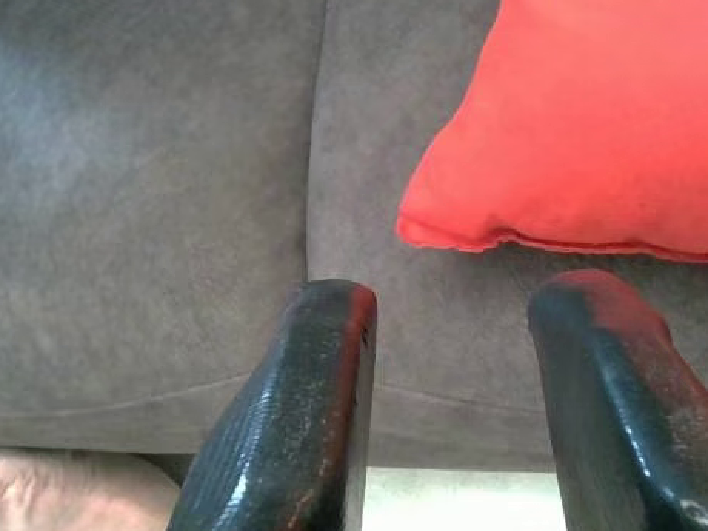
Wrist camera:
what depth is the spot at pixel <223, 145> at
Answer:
42.2 cm.
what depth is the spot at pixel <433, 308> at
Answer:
33.9 cm.
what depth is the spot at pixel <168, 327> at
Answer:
41.4 cm.
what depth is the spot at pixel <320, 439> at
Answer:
6.1 cm.
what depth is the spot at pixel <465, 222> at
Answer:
27.8 cm.
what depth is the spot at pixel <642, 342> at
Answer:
7.0 cm.
